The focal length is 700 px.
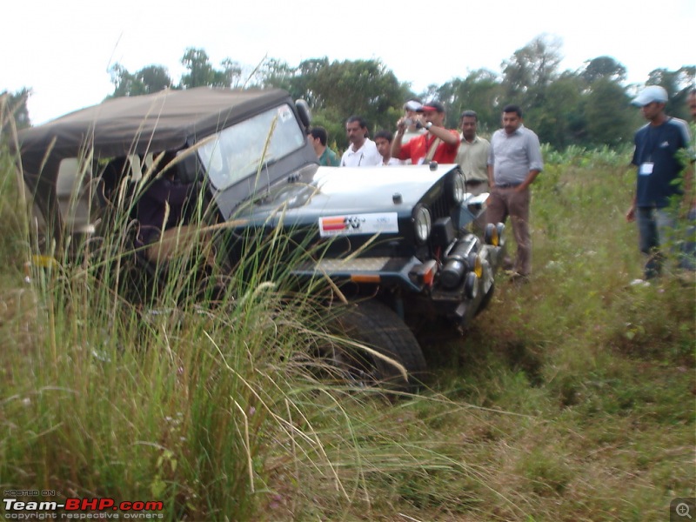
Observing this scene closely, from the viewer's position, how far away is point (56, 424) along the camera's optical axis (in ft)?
6.55

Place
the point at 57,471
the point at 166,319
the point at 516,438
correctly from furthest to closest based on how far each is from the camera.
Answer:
the point at 516,438 > the point at 166,319 > the point at 57,471

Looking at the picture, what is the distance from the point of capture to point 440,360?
4.62 metres

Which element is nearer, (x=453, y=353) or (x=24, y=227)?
(x=24, y=227)

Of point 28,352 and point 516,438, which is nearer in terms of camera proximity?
point 28,352

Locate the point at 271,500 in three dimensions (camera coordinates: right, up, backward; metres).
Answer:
(-0.26, -0.80, -2.33)

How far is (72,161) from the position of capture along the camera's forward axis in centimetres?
422

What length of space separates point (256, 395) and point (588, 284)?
383cm

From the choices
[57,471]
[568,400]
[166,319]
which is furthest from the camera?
[568,400]

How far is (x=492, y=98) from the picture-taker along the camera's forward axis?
16359 millimetres

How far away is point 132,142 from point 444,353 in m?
2.39

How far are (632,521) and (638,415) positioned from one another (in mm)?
1116

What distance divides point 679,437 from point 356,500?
1.77 m

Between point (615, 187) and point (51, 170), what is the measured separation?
8.31 meters

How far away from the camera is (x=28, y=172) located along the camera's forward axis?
4332 millimetres

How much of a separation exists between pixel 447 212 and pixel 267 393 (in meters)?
2.68

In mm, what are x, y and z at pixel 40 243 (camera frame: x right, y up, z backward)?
(-1177, 68, -2682)

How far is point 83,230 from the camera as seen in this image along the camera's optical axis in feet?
9.13

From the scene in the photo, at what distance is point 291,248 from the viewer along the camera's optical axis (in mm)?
3938

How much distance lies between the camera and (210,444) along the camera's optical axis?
217 centimetres

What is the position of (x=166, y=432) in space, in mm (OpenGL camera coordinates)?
(-548, -519, -2117)

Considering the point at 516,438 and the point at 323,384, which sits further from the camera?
the point at 516,438

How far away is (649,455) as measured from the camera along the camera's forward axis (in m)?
3.24
